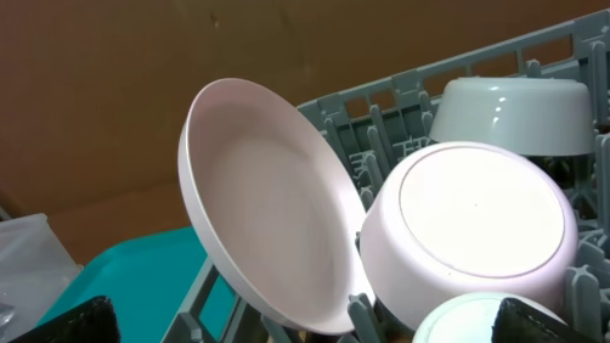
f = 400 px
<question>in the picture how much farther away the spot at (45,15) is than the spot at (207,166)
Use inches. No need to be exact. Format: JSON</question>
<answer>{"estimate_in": 16}</answer>
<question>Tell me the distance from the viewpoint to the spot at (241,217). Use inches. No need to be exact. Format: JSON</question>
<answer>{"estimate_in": 9}</answer>
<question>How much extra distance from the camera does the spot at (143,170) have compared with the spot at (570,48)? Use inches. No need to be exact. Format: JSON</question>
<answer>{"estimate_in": 14}</answer>
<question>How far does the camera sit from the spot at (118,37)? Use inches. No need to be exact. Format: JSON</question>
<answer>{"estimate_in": 24}</answer>
